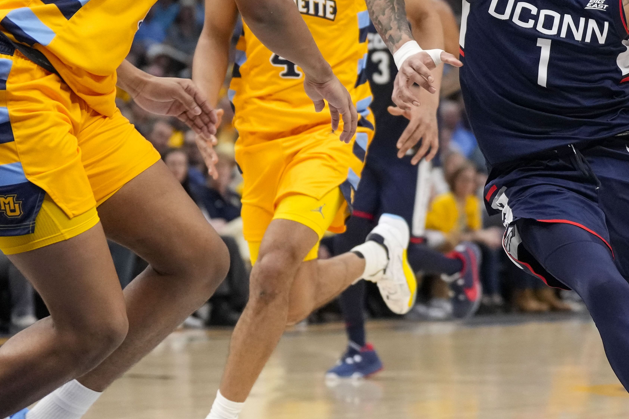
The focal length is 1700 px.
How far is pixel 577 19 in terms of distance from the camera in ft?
16.6

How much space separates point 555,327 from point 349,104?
923 centimetres

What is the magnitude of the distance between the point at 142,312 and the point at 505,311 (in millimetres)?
11444

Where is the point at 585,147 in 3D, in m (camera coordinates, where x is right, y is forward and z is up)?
(0.82, 5.15, 0.19)

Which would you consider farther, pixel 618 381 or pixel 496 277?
pixel 496 277

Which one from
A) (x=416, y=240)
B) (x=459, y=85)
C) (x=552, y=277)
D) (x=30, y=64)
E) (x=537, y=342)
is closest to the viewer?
(x=30, y=64)

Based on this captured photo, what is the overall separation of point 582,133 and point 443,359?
17.4 feet

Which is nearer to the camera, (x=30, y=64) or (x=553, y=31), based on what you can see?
(x=30, y=64)

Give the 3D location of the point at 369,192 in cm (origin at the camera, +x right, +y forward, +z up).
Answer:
(28, 869, 9)

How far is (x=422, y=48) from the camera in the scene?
6.64 metres

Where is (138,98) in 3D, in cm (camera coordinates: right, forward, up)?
(-49, 481, 31)

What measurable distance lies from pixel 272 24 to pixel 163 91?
561 millimetres

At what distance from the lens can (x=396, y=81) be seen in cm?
496

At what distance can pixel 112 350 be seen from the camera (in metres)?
4.25

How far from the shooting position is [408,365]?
391 inches

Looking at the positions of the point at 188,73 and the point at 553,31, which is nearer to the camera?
the point at 553,31

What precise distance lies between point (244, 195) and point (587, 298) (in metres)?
2.64

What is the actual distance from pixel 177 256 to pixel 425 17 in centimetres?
291

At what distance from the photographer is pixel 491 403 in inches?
310

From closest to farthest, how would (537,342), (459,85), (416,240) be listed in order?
1. (459,85)
2. (416,240)
3. (537,342)

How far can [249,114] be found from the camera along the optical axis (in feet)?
22.6

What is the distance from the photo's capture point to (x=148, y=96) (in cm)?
469

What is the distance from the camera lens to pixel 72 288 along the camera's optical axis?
163 inches
